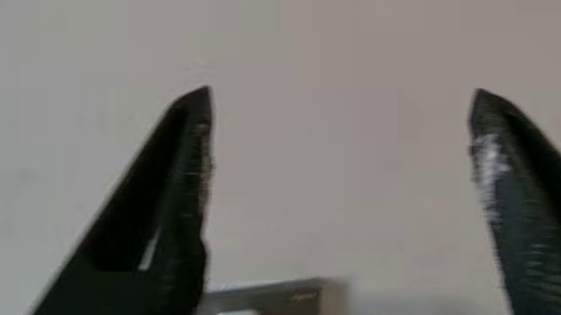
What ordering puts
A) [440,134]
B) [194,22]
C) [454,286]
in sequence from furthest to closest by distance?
[454,286] > [440,134] > [194,22]

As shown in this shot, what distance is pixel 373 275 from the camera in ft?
1.158

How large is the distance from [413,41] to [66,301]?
237 millimetres

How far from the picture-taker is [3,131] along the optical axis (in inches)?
10.66

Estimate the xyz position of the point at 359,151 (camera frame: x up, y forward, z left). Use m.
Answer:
(0.004, 0.307, -0.043)

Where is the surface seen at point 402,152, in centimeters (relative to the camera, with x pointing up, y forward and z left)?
(0.4, 31.1, -6.7)

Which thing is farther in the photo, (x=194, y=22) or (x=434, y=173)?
(x=434, y=173)

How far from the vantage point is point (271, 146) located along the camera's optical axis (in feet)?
0.974

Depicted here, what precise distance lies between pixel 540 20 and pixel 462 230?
5.24 inches

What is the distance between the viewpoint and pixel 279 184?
0.309 meters

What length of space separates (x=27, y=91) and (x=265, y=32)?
11.5 centimetres

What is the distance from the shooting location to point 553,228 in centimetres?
9.1

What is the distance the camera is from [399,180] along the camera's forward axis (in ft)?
1.051

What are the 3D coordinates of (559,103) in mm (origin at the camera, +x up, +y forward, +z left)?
(31, 311, -157)

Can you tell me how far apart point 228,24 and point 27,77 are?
96 millimetres

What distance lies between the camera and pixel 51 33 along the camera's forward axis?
0.826 feet

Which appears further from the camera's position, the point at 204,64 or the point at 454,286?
the point at 454,286

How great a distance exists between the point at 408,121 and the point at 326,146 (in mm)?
47

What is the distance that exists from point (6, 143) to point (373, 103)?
7.21 inches

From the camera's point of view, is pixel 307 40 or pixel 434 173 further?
pixel 434 173

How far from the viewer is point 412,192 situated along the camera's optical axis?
326 millimetres

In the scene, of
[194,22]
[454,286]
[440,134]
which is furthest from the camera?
[454,286]

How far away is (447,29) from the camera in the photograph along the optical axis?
28.0 centimetres
